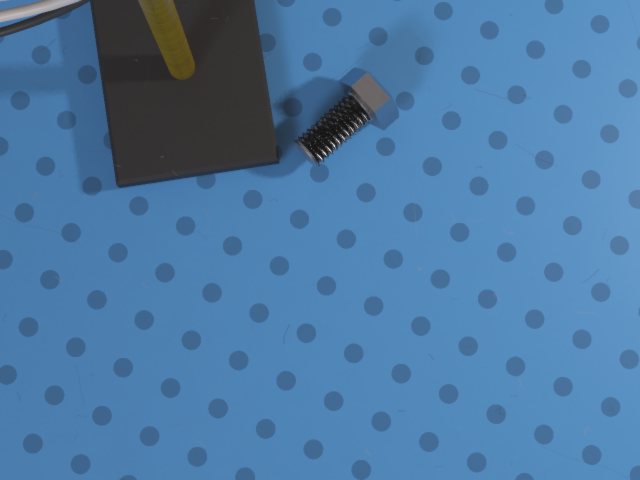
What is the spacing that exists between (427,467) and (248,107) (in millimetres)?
213

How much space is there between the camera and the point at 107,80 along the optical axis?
0.619m

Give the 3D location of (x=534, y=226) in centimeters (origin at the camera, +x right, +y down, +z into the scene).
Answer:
(11.6, -0.7, 63.1)

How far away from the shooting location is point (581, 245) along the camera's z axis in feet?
2.068

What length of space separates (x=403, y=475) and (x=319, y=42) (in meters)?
0.238

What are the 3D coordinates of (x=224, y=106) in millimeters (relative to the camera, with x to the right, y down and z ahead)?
(-51, -71, 619)

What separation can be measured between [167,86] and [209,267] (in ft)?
0.324

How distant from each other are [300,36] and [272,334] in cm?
16.3

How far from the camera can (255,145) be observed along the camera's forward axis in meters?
0.617

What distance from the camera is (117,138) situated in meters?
0.616

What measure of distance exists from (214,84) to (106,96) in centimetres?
5.7

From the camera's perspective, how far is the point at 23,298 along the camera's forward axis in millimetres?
621

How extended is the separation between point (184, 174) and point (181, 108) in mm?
35

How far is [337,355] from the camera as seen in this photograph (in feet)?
2.040

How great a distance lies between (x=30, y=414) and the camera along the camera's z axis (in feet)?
2.019

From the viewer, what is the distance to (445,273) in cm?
62.7

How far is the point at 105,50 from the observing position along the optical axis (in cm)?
62.1

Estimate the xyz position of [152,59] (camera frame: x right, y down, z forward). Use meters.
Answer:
(-0.089, -0.096, 0.621)
